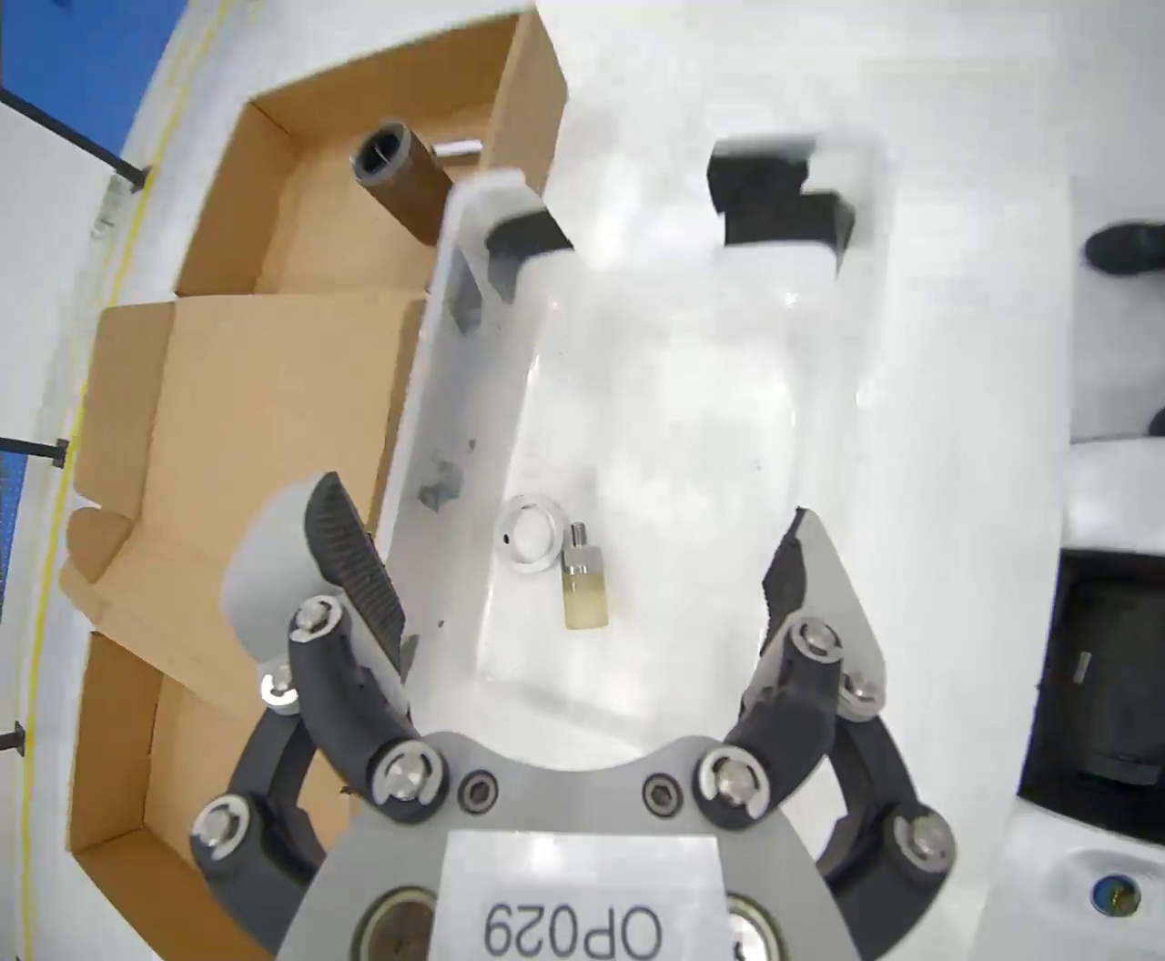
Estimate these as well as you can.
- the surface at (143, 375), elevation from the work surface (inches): 2.2
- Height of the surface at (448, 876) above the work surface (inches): 8.3
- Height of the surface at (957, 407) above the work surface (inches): 0.0
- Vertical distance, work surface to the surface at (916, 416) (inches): 0.0
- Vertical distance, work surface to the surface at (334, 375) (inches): 1.9
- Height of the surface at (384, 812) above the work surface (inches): 8.2
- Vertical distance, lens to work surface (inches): 10.2
